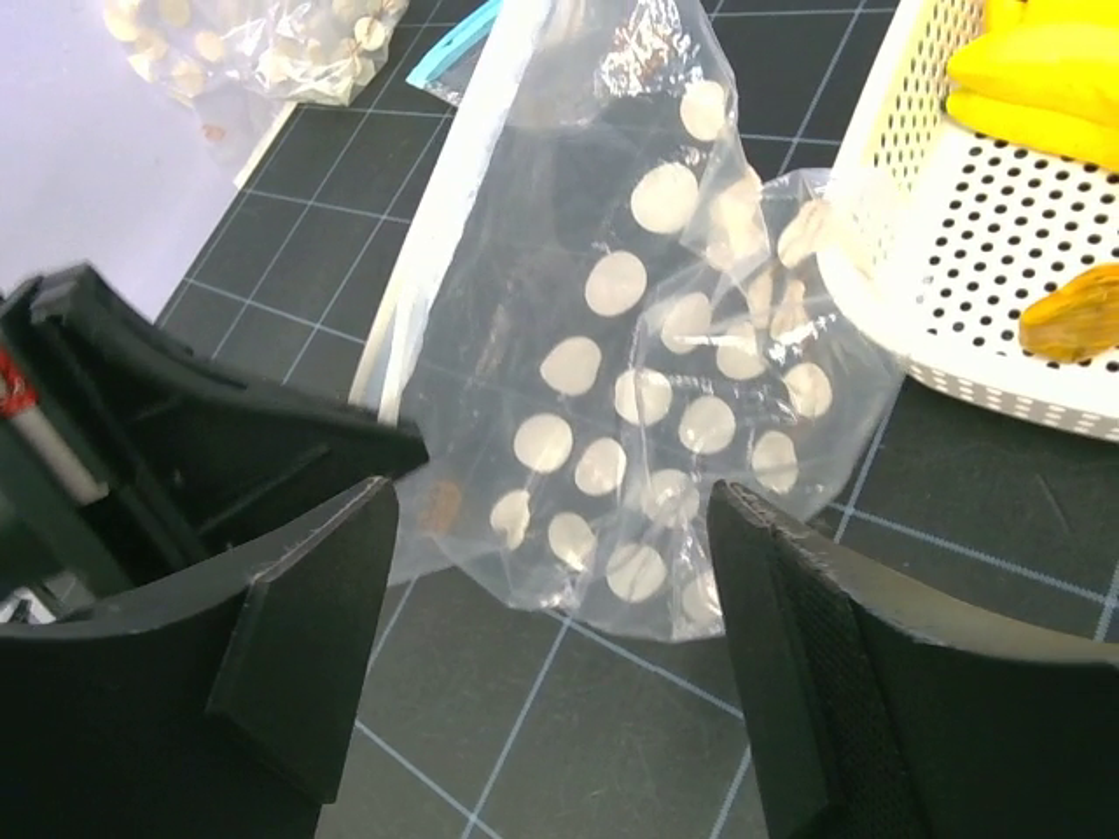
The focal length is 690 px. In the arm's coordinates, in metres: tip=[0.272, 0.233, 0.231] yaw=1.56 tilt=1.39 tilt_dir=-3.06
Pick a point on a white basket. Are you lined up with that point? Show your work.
White basket: pixel (1004, 219)
Where the gripper would land if lowered vertically: (749, 654)
Gap right in the picture ≈ 0.156 m
Gap up in the picture ≈ 0.201 m
Picture right, in the arm's axes = (cos(yaw), sin(yaw)) = (cos(1.56), sin(1.56)) = (0.011, 1.000)
Picture up, in the arm's axes = (-sin(yaw), cos(yaw)) = (-1.000, 0.011)
Move = gap right × picture right + gap up × picture up = 0.156 × (0.011, 1.000) + 0.201 × (-1.000, 0.011) = (-0.199, 0.158) m
Target = tip + move = (0.272, 0.233) + (-0.199, 0.158) = (0.073, 0.391) m
Length of the move = √((-0.199)² + 0.158²) = 0.254 m
Lined up (within 0.02 m)? 0.254 ≥ 0.02, so no
